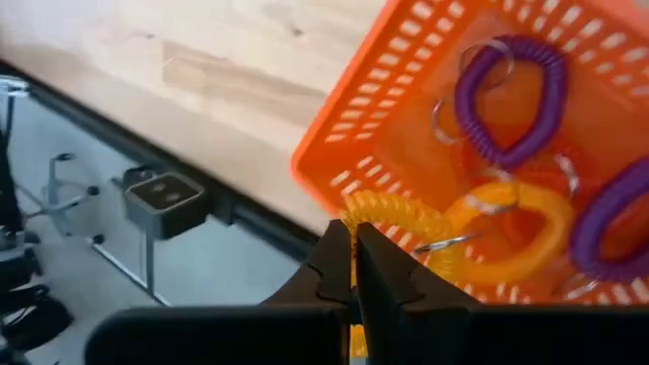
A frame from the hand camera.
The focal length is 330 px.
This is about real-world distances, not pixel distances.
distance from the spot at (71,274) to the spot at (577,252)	340.2 cm
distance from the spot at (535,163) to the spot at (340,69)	11.1 cm
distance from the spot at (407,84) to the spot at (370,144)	3.8 cm
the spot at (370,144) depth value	18.2 cm
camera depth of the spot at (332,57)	18.8 cm
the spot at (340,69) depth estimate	18.8 cm
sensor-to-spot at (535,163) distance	14.9 cm
